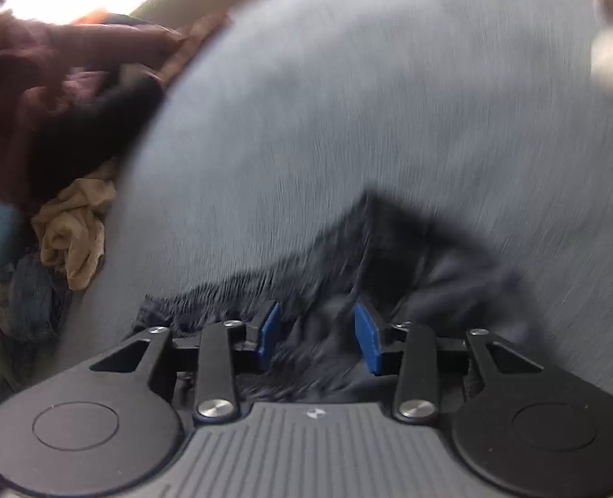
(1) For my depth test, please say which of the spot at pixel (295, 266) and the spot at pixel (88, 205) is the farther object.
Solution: the spot at pixel (88, 205)
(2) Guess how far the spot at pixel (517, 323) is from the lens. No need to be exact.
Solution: roughly 18 cm
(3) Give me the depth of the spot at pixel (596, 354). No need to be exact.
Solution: roughly 15 cm
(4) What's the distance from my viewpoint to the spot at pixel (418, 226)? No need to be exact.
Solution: roughly 24 cm
